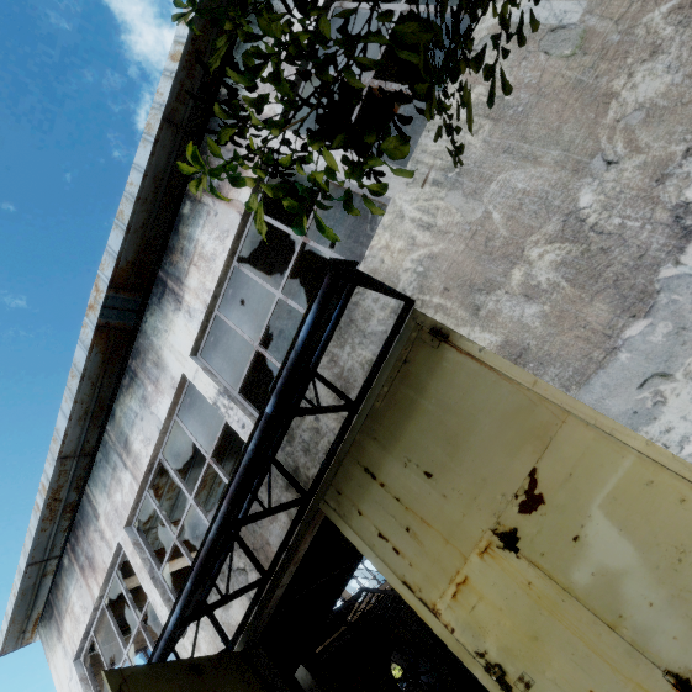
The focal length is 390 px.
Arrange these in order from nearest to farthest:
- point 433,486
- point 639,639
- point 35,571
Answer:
point 639,639 → point 433,486 → point 35,571

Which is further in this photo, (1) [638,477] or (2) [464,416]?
(2) [464,416]

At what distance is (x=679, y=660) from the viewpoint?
2941mm

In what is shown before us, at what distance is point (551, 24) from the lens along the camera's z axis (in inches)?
153

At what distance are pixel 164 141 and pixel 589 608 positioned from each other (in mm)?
8766

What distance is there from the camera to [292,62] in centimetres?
209

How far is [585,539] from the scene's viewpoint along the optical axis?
11.0ft

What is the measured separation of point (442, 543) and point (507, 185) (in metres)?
3.79

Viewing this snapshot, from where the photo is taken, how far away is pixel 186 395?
24.7ft

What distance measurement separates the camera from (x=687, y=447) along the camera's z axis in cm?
304

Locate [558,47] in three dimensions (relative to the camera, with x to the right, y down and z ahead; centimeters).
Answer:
(206, -289, 384)

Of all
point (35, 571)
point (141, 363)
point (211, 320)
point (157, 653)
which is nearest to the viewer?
point (157, 653)

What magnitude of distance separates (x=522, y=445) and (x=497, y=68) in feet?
12.8

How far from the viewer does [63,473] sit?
8.90 meters

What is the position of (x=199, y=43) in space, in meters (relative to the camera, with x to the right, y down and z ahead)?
(-2.43, -5.02, 6.73)

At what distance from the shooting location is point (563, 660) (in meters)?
3.39

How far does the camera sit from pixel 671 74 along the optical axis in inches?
129

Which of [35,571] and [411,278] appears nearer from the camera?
[411,278]

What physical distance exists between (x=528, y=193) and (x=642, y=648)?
408 cm

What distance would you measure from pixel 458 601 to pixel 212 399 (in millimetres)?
4687

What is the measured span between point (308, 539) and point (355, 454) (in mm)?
1666

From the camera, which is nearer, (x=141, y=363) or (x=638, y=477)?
(x=638, y=477)

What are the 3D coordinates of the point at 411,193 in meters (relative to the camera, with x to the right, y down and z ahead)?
(0.78, -1.81, 4.70)
